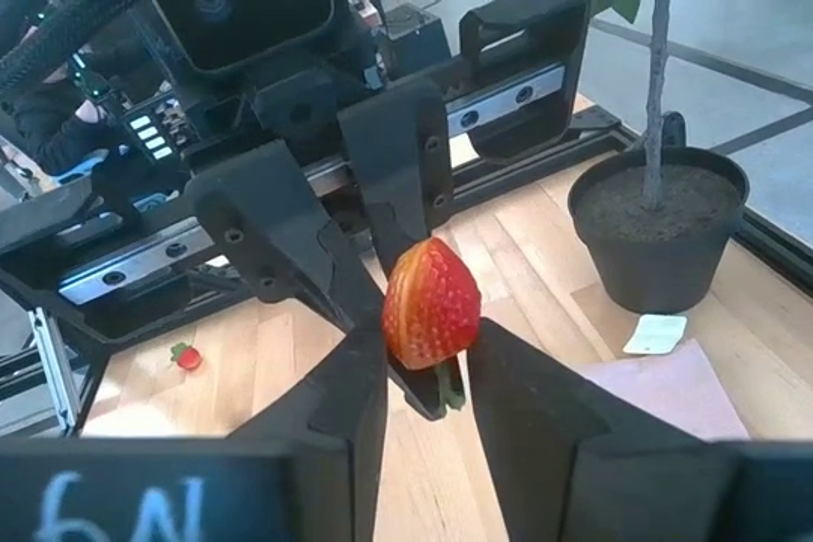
Since the strawberry at (432,300) won't move, the potted plant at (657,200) must go to the left in the image to meet it.
The vertical direction in the picture that takes the potted plant to the strawberry at (432,300) is down.
Pushing the strawberry at (432,300) to the potted plant moves it, in depth from the camera, farther
